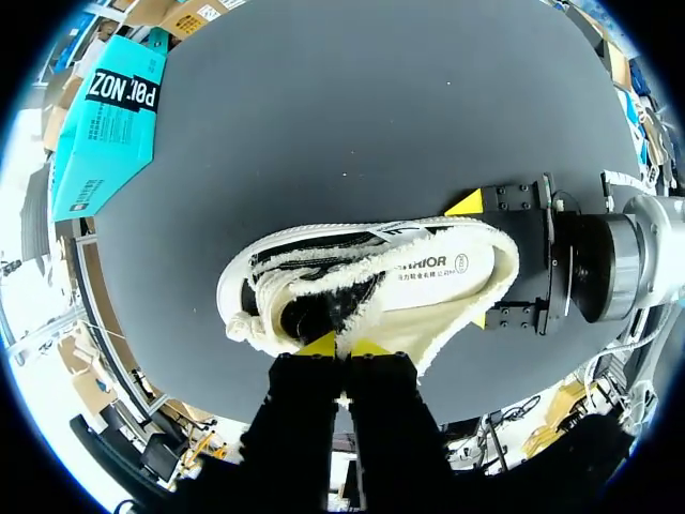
1. Depth comparison between the spot at pixel 472,151 and the spot at pixel 496,351: which is farther? Use a full sentence.
Given the spot at pixel 472,151 and the spot at pixel 496,351, the farther one from the lens is the spot at pixel 496,351.
2. If I drew a straight line from the spot at pixel 365,58 to the spot at pixel 496,351, how long would it be, in centimeters? Use a full sentence.
The segment joining the spot at pixel 365,58 and the spot at pixel 496,351 has a length of 34.5 cm.
3. The spot at pixel 228,366 — depth, in centimeters? Use a full sentence.
The range from the camera to the spot at pixel 228,366 is 25.8 cm.
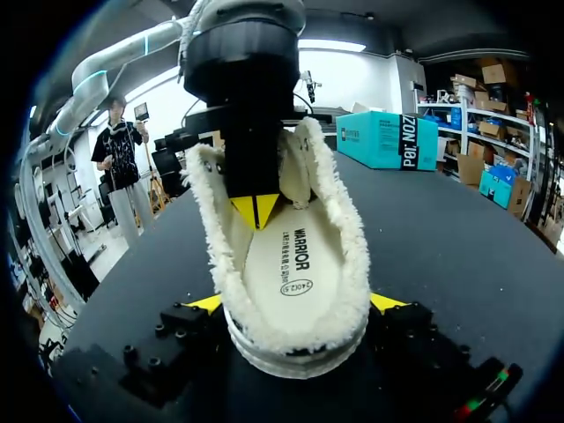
4. Depth comparison between the spot at pixel 421,92 and the spot at pixel 276,156: which is farther? Use a full sentence.
Given the spot at pixel 421,92 and the spot at pixel 276,156, the farther one from the lens is the spot at pixel 421,92.
5. If I drew a straight line from the spot at pixel 359,353 to the spot at pixel 426,189, how long would it be, in centimeters? Use a full sentence.
The segment joining the spot at pixel 359,353 and the spot at pixel 426,189 has a length of 33.2 cm.
6. The spot at pixel 359,353 — depth, in centimeters? Use a full sentence.
The range from the camera to the spot at pixel 359,353 is 7.3 cm.
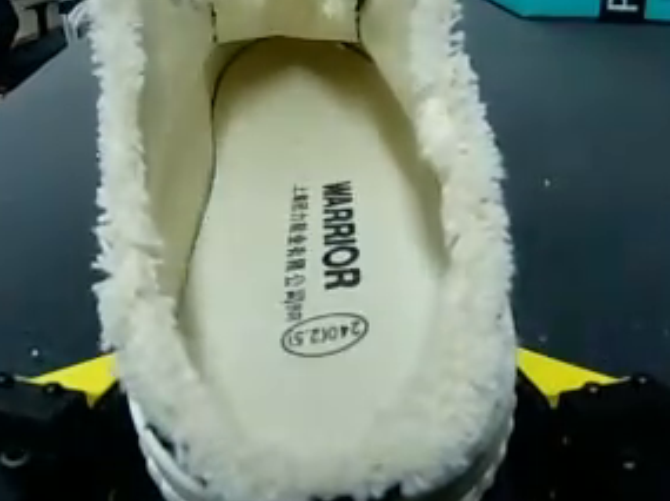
7. Depth comparison between the spot at pixel 337,382 and the spot at pixel 588,3: which is farther? Use a full sentence.
Given the spot at pixel 337,382 and the spot at pixel 588,3, the farther one from the lens is the spot at pixel 588,3.
8. If I drew a straight line from the spot at pixel 391,290 to the spot at pixel 457,212, how long would it be, in centimeters? Use a full sentence.
The segment joining the spot at pixel 391,290 and the spot at pixel 457,212 has a length of 2.5 cm.
9. The spot at pixel 71,398 — depth, in centimeters? Use a full sentence.
The range from the camera to the spot at pixel 71,398 is 7.3 cm.
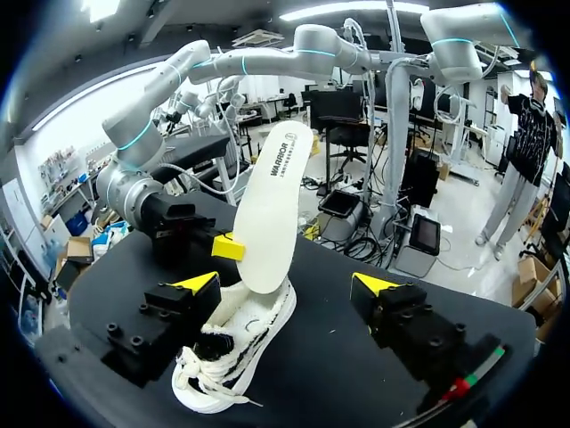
10. Depth comparison between the spot at pixel 277,204 and the spot at pixel 142,275: which is farther? Use a full sentence.
Given the spot at pixel 277,204 and the spot at pixel 142,275, the farther one from the lens is the spot at pixel 142,275.
11. If I drew a straight line from the spot at pixel 277,204 to the spot at pixel 149,335, how long would it be, in centimeters? Use a full sentence.
The segment joining the spot at pixel 277,204 and the spot at pixel 149,335 has a length of 20.2 cm.
12. The spot at pixel 149,335 — depth, in centimeters? Use a full sentence.
The range from the camera to the spot at pixel 149,335 is 4.1 cm.
